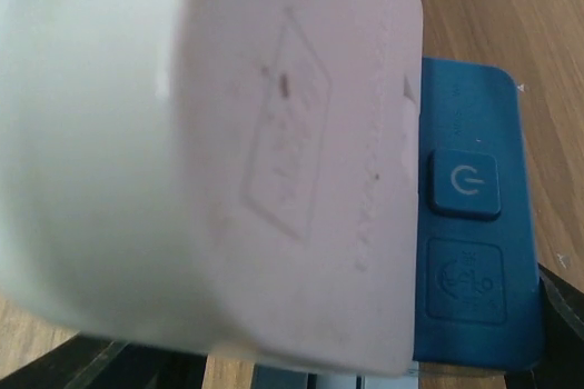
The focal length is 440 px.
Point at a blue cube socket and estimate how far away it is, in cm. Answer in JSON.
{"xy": [477, 297], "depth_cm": 7.0}
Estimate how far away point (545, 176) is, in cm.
19.4
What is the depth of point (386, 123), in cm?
6.6
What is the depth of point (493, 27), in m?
0.239
